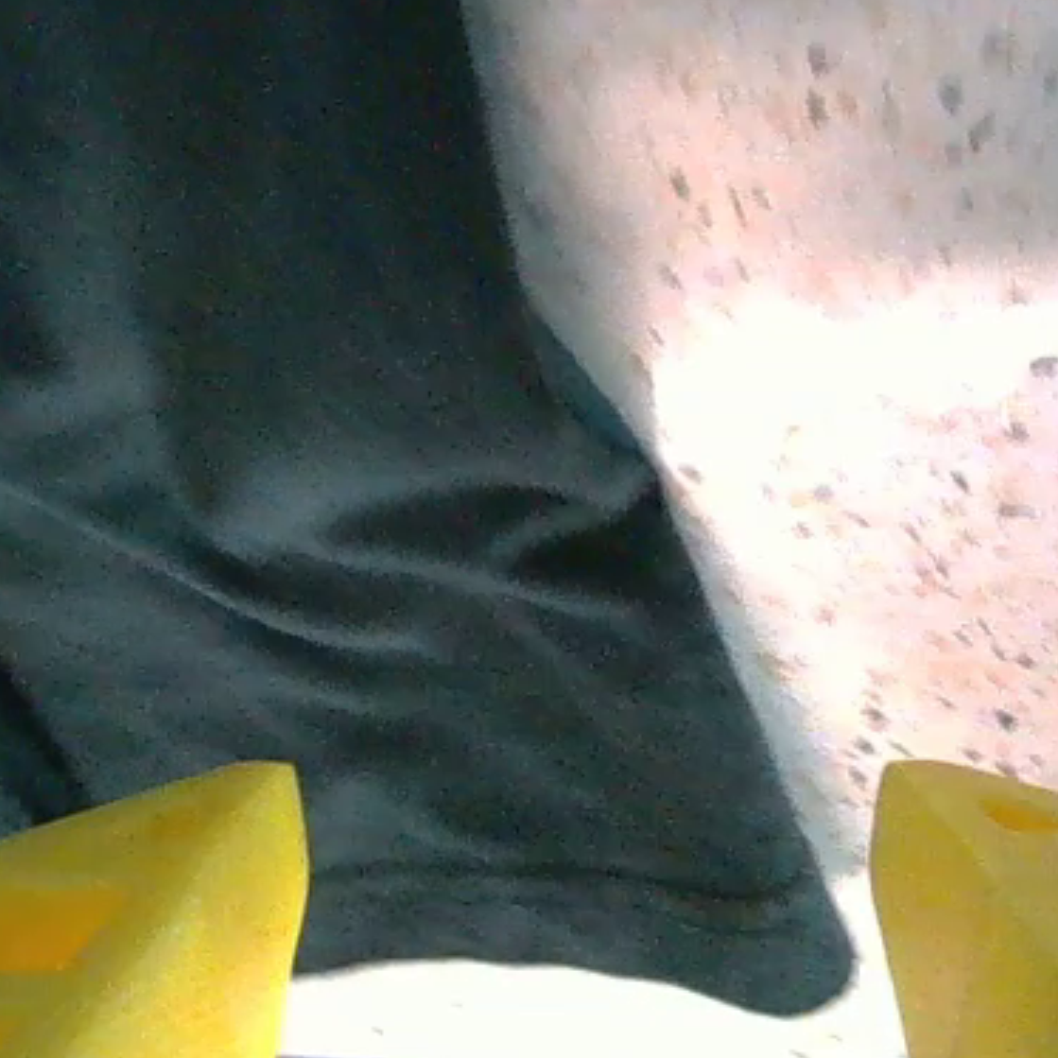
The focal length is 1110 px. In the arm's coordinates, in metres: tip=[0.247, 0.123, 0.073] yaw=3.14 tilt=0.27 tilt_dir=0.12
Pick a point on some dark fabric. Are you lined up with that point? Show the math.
Dark fabric: at (120, 446)
Going straight down, the gripper lands at: (708, 444)
Offset right in the picture ≈ -0.088 m
Offset up in the picture ≈ -0.010 m
Picture right, in the arm's axes = (cos(yaw), sin(yaw)) = (cos(3.14), sin(3.14)) = (-1.000, 0.002)
Picture up, in the arm's axes = (-sin(yaw), cos(yaw)) = (-0.002, -1.000)
Move = offset right · picture right + offset up · picture up = -0.088 · (-1.000, 0.002) + (-0.010) · (-0.002, -1.000) = (0.088, 0.010) m
New position = tip + move = (0.247, 0.123) + (0.088, 0.010) = (0.335, 0.133) m
Distance to move = √(0.088² + 0.010²) = 0.089 m
Lined up (within 0.02 m)? 0.089 ≥ 0.02, so no
